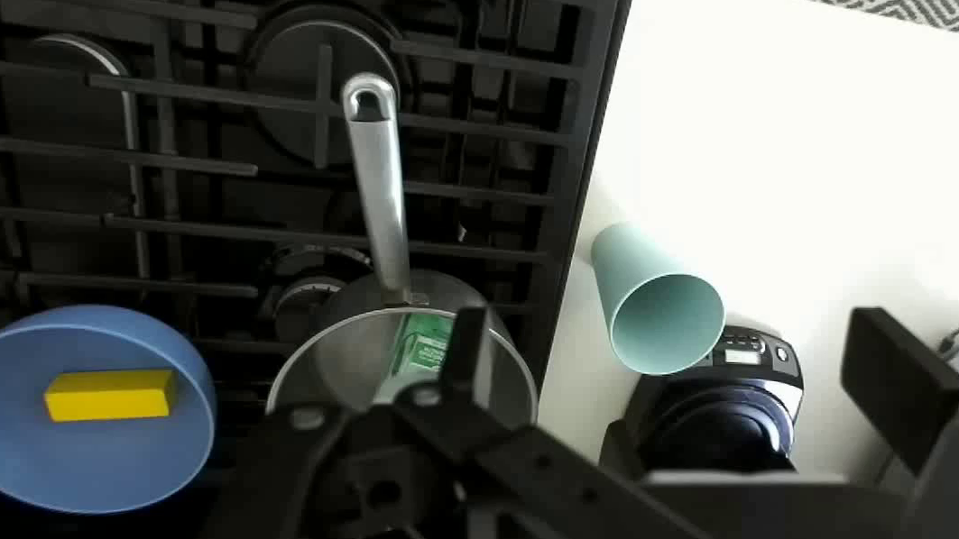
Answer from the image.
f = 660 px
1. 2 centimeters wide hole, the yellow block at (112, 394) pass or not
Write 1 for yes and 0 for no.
0
